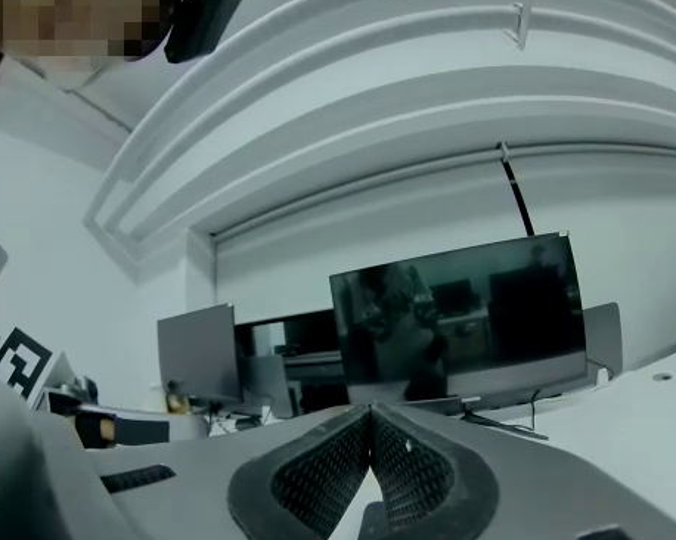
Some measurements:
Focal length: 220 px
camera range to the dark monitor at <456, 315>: 17.4 in
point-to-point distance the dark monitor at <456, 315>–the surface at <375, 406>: 16.9 in
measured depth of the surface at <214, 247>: 55.9 in
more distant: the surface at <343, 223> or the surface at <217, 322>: The surface at <343, 223>
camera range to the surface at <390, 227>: 38.6 in
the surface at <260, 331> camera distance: 49.2 in
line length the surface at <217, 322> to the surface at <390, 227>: 31.6 in
